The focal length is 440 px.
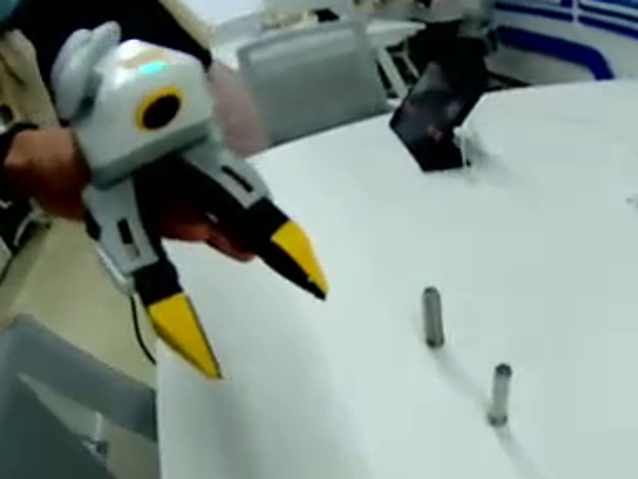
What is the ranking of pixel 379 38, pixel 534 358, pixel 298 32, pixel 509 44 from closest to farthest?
1. pixel 534 358
2. pixel 298 32
3. pixel 379 38
4. pixel 509 44

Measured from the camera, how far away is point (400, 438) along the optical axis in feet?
0.937

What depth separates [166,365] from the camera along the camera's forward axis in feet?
1.362

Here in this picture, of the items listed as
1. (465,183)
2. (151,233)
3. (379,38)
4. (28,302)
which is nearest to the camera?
(151,233)

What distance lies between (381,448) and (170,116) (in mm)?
255

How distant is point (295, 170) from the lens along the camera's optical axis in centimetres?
71.6

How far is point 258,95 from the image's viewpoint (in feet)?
4.742

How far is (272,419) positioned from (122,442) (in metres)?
0.157

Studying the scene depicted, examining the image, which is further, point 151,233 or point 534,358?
point 534,358

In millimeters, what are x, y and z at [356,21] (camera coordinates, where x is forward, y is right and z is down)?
(1414, 101, -776)

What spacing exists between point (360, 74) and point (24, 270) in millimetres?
2889

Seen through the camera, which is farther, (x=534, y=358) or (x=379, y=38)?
(x=379, y=38)

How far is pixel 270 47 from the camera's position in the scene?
142.1cm

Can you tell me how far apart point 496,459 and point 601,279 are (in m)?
0.224

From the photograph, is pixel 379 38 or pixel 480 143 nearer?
pixel 480 143

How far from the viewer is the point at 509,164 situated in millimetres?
585

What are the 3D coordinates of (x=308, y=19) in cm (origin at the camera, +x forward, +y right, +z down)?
(298.4, -13.0, -164.7)

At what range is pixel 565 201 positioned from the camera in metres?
0.482

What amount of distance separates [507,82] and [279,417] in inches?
144.00

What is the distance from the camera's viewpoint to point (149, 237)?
0.752 ft

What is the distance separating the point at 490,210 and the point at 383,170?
18.9cm

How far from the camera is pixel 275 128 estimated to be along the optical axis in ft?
4.833

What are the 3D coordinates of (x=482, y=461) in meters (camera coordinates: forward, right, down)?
(0.253, 0.109, 0.147)
